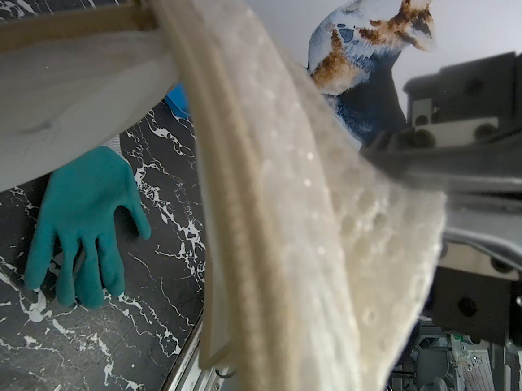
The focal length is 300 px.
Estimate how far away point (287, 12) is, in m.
0.558
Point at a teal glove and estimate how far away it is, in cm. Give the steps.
Location: (90, 186)
Edge pixels: (69, 305), (116, 153)
Apparent size = sqrt((116 - 69)^2 + (305 - 153)^2) = 159 px
True size ≈ 17.4 cm
Distance from the camera = focal length * true size / apparent size = 300 * 17.4 / 159 = 32.8 cm
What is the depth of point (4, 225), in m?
0.293
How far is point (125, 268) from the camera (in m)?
0.387
